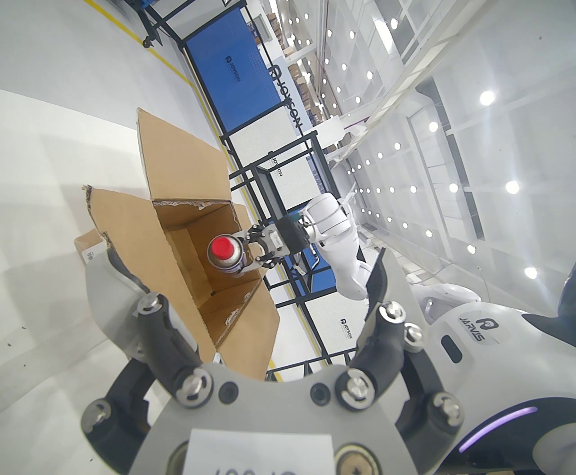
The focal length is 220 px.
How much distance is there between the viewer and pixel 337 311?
3.437m

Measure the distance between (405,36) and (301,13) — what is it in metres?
2.256

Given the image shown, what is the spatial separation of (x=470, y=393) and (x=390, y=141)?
6203 mm

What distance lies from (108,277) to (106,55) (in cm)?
230.5

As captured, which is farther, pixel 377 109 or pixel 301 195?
pixel 377 109

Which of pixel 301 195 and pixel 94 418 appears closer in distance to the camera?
pixel 94 418

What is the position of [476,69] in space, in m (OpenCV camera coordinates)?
(3.427, -2.940, 3.284)

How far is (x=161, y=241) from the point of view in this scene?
277mm

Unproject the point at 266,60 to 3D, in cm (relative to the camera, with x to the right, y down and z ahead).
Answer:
(-12.3, -253.6, 292.4)

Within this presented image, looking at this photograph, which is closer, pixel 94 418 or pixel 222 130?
pixel 94 418

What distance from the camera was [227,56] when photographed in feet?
9.642

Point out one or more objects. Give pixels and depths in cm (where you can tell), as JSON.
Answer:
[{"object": "box", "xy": [179, 180], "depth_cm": 35.3}, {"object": "spray can", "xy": [225, 253]}]

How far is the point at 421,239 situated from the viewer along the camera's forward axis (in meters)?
5.717

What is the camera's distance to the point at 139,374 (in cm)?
7.8

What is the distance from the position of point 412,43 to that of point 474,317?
530.4cm

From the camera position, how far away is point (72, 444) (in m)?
0.221

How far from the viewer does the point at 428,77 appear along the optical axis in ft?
13.146

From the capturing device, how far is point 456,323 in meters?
0.413
